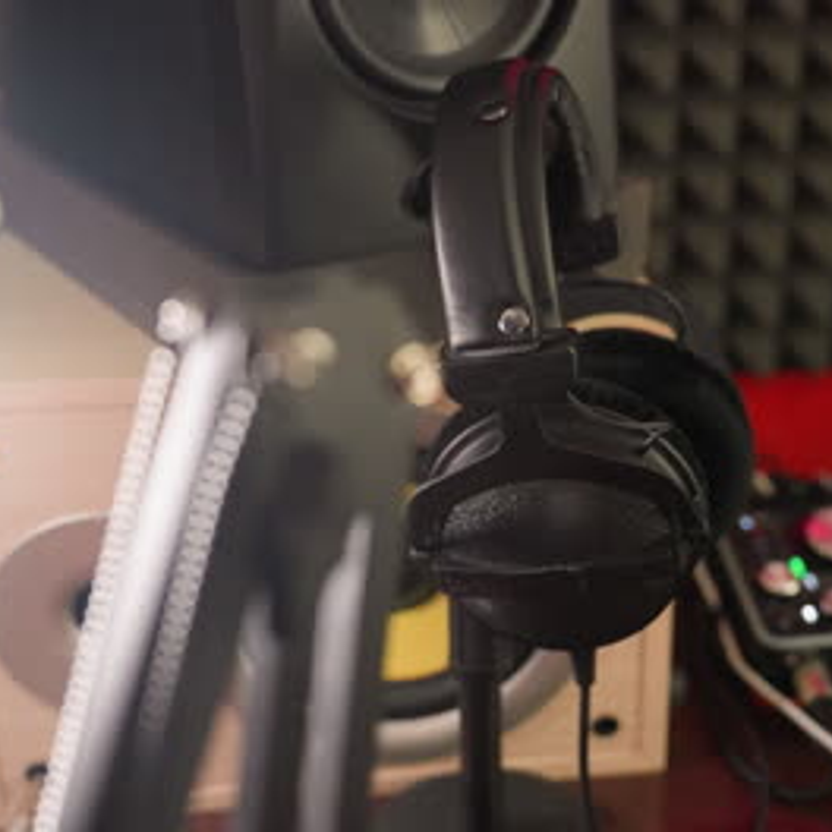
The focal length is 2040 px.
hey which is further back, the spot at pixel (212, 209) or the headphone headband
Reply in plain English.
Looking at the spot at pixel (212, 209) and the headphone headband, the one further back is the spot at pixel (212, 209).
distance from camera to the headphone ear cup seen at (562, 537)? Reply in plain English.
From the lens, the headphone ear cup seen at (562, 537) is about 27.4in away.
Is the separation between the black headphones and the camera under 40in?
yes
Depth check: is the spot at pixel (619, 688) in front of the spot at pixel (108, 23) from the camera's point of view?
no
What distance is the spot at pixel (4, 364) from the camera at? Reply in plain English.
The depth of the spot at pixel (4, 364) is 36.3in.
Give the 3D distance separating the spot at pixel (108, 23) and the black headphones seen at (549, 395). Reply in plain English.
The real-world distance between the spot at pixel (108, 23) and the black headphones seen at (549, 395) is approximately 12.6in.
